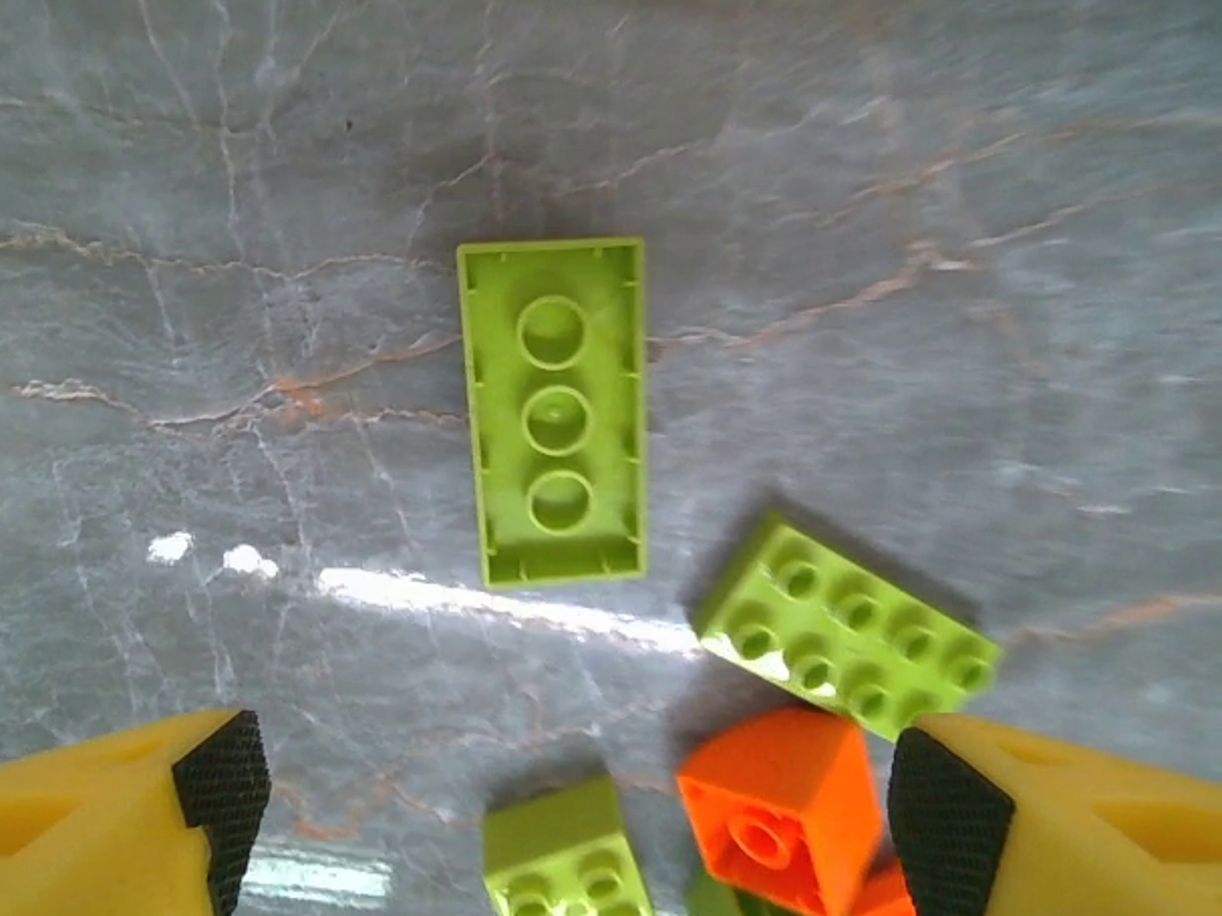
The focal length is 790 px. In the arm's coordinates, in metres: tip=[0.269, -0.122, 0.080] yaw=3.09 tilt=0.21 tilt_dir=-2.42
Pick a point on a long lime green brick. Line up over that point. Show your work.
Long lime green brick: pixel (552, 409)
Going straight down, the gripper lands at: (531, 541)
Gap right in the image ≈ 0.005 m
Gap up in the image ≈ 0.025 m
Image right, in the arm's axes = (cos(yaw), sin(yaw)) = (cos(3.09), sin(3.09)) = (-0.999, 0.052)
Image up, in the arm's axes = (-sin(yaw), cos(yaw)) = (-0.052, -0.999)
Move = gap right × image right + gap up × image up = 0.005 × (-0.999, 0.052) + 0.025 × (-0.052, -0.999) = (-0.006, -0.025) m
New position = tip + move = (0.269, -0.122) + (-0.006, -0.025) = (0.263, -0.147) m
Distance to move = √((-0.006)² + (-0.025)²) = 0.026 m
Lined up before the move (within 0.02 m)? 0.026 ≥ 0.02, so no
